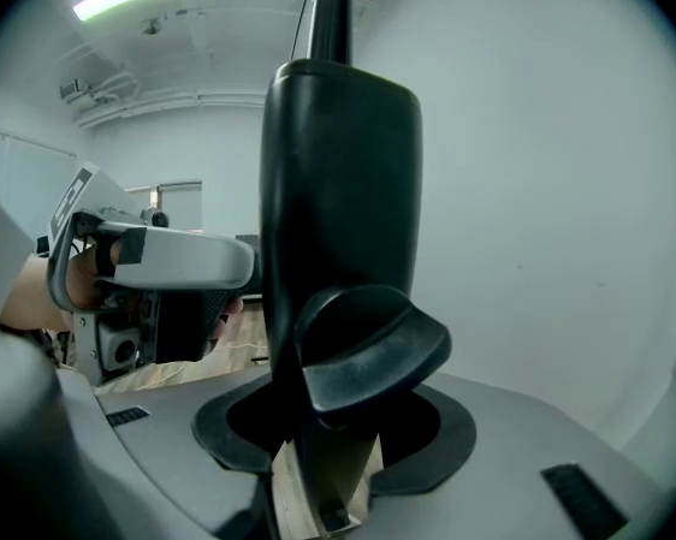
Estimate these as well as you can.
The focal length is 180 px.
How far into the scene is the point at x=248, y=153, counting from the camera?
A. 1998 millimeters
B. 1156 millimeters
A.

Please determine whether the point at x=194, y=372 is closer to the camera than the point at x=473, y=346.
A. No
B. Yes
A.

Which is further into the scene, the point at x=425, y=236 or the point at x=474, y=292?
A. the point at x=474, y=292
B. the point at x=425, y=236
B.

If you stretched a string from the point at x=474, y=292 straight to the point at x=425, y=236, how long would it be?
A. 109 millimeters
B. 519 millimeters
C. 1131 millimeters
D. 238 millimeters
D.

